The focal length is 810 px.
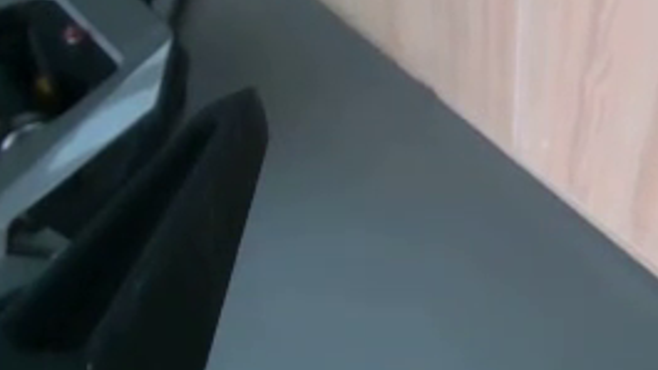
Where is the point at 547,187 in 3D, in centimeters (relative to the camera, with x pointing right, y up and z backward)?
(30.4, -0.5, -109.8)

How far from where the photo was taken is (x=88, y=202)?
1.075 meters

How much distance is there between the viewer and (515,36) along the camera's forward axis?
0.941 m

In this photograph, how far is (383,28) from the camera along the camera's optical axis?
119.5 cm

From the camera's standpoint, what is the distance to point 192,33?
137.7cm

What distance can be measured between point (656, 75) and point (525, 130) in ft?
0.870

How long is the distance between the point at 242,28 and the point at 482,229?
1.781 ft

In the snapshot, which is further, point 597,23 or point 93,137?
point 93,137

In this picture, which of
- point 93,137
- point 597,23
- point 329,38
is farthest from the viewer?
point 329,38

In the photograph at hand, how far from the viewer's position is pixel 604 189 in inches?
37.71

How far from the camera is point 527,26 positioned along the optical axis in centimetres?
90.9

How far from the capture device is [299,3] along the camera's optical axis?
54.22 inches

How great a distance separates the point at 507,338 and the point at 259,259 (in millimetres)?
341

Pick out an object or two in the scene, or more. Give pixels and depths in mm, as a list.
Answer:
- floor (453, 301): 1031 mm

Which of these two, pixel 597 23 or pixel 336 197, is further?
pixel 336 197

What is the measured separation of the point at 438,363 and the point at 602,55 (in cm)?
41.7

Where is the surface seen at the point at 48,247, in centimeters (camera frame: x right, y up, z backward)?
(-31.1, -7.0, -104.1)

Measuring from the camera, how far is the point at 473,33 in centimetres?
100.8
